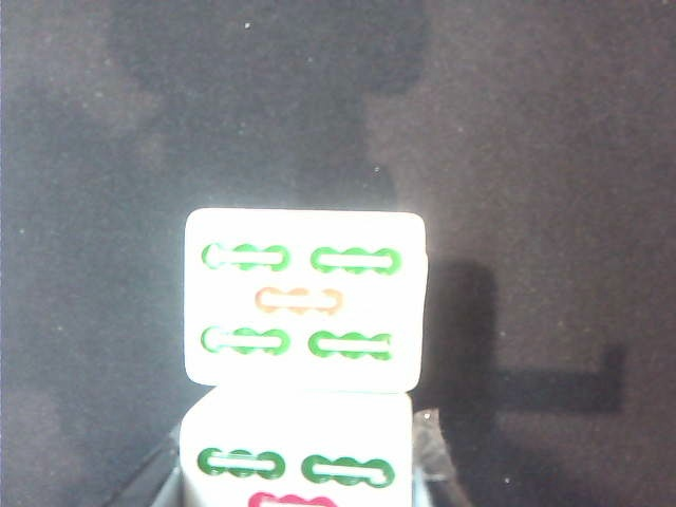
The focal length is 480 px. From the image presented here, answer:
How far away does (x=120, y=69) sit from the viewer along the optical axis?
0.133 metres

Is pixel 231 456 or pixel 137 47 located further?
pixel 137 47

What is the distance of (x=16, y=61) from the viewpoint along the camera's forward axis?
0.441ft

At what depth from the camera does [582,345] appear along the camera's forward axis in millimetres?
131

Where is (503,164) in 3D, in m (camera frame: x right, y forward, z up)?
(0.042, 0.129, 0.024)

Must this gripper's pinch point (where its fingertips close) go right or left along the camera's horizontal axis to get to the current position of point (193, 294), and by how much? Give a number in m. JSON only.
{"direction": "left", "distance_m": 0.020}

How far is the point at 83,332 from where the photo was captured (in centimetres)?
13.9

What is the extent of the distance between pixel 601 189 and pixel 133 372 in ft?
0.456

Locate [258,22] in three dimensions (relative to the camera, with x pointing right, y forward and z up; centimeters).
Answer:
(-2.4, 13.0, 6.3)

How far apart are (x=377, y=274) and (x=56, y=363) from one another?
108 millimetres

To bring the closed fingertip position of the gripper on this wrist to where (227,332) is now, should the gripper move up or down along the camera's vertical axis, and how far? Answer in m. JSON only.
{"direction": "up", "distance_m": 0.023}

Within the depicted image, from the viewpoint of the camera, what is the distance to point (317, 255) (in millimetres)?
89

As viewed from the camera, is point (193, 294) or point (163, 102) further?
point (163, 102)

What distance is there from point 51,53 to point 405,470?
0.141m

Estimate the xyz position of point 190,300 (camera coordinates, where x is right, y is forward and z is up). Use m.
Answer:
(-0.030, 0.093, -0.009)

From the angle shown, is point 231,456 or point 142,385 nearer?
point 231,456

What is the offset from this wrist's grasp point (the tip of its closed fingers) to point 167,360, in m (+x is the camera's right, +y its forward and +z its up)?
(-0.042, 0.043, 0.008)

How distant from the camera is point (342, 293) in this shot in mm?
89

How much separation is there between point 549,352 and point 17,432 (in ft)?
0.513

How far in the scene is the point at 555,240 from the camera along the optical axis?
129 millimetres

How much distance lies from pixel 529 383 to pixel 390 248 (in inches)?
2.81

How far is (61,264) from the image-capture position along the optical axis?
0.453 ft

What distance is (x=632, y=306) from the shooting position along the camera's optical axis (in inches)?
5.09

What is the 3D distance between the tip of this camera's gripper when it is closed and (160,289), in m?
0.067
